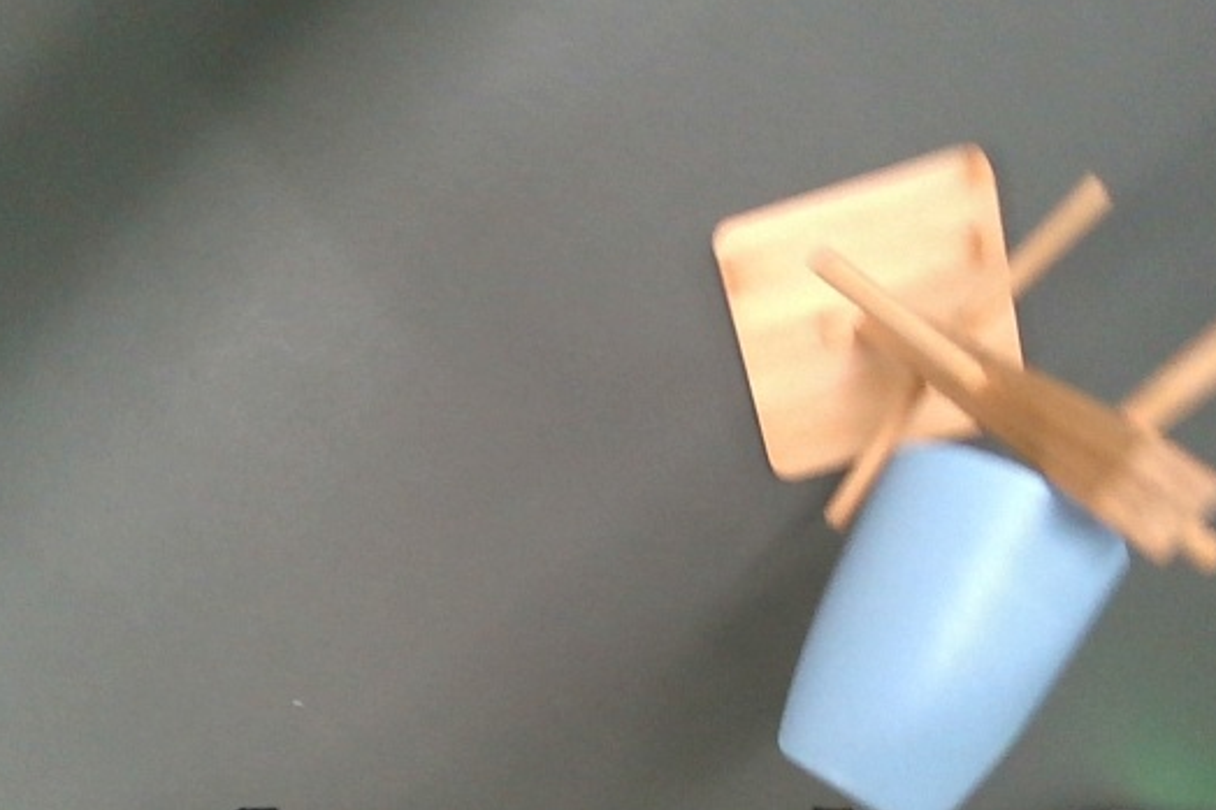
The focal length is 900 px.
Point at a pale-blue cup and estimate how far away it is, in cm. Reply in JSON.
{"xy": [971, 579], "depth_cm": 25.6}
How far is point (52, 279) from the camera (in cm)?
57.6
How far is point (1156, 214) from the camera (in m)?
0.513
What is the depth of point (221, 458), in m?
0.609
